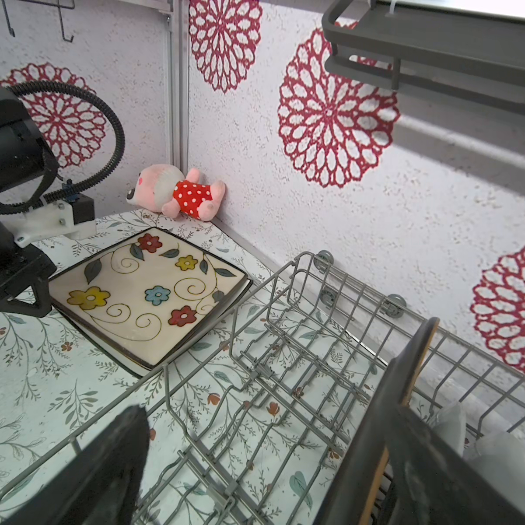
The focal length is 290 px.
the upright dark brown square plate at (409,363) left or right of hand: right
the upright dark brown square plate at (409,363) along-axis offset from the gripper tips (millimetres): 76
